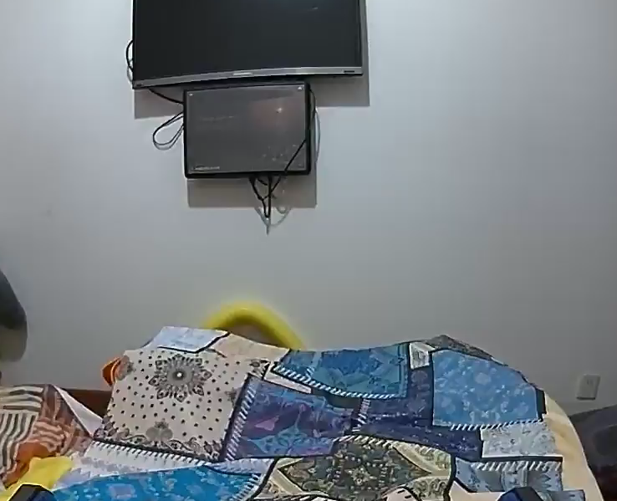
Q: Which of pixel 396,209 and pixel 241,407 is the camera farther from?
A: Pixel 396,209.
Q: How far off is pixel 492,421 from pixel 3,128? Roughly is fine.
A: 1.9 m.
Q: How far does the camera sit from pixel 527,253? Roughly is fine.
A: 1.6 m.
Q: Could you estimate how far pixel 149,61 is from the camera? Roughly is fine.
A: 1.6 m.
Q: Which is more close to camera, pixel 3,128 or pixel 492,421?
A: Pixel 492,421.
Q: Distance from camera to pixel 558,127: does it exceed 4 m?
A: No.
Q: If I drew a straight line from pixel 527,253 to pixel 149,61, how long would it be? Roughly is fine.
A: 1.4 m.
